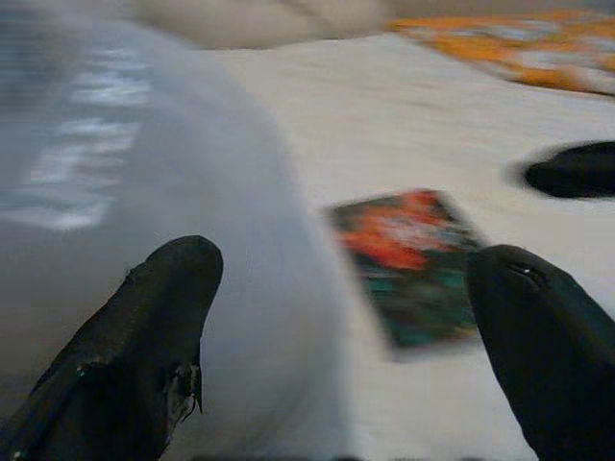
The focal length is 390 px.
If you measured straight from point x=432, y=84 to point x=107, y=351 with a ruler, what would you get? -> 0.940 m
If you measured straight from point x=543, y=419 to point x=546, y=277 with a ruler, what would you get? -> 0.026 m
If you measured straight from point x=108, y=204 to point x=517, y=371 with a ruler, what would you get? -> 0.145 m
